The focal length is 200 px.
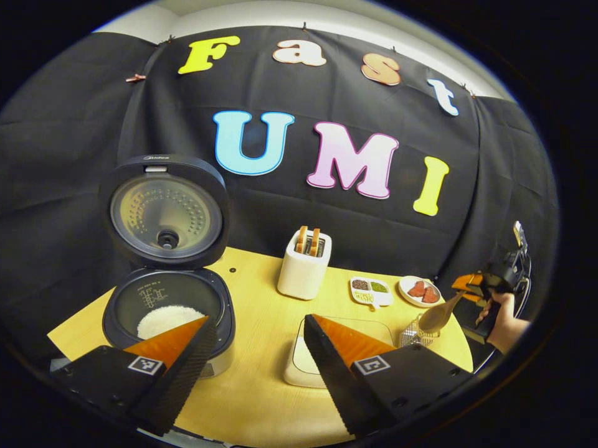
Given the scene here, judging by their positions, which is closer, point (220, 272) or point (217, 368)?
point (217, 368)

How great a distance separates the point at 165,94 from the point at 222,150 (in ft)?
1.669

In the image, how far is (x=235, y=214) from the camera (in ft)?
2.599

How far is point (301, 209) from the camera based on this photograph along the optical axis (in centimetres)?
78.3

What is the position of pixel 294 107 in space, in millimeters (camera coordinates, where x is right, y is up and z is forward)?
(5, 523, 669)

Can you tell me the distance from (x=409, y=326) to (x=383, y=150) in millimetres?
696

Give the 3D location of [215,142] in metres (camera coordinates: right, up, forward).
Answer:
(-0.336, 0.393, 0.717)

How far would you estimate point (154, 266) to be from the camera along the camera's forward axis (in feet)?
1.059

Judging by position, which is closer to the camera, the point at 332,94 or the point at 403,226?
the point at 332,94

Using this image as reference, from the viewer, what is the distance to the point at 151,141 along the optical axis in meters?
0.684

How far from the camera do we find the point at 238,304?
0.481 meters

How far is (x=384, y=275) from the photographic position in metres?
0.755

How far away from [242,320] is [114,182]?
0.438 m

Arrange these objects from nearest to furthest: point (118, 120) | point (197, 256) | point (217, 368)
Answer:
1. point (217, 368)
2. point (197, 256)
3. point (118, 120)

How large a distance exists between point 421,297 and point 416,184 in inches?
19.91

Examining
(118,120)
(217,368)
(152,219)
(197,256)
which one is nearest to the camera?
(217,368)

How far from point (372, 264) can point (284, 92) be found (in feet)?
2.970

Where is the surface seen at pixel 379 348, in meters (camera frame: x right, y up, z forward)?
(0.050, -0.078, 0.086)

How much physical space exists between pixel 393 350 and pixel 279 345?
38.2 cm

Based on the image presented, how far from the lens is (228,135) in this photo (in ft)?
2.331

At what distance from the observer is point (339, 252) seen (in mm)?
825

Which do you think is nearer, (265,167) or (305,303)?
(305,303)

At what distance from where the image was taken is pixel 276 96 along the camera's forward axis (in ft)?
2.148
